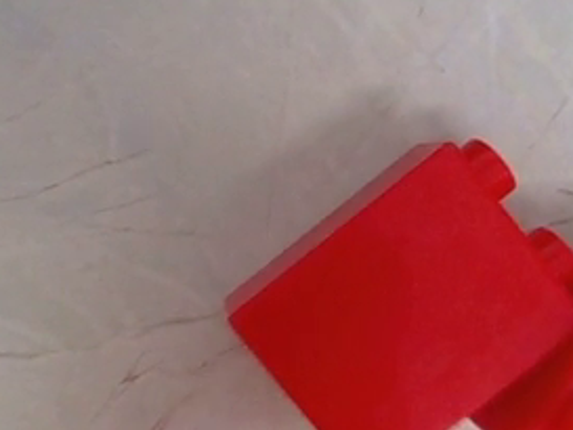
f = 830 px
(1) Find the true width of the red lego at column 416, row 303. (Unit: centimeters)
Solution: around 3.8 centimeters
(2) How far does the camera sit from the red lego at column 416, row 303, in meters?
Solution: around 0.109 meters
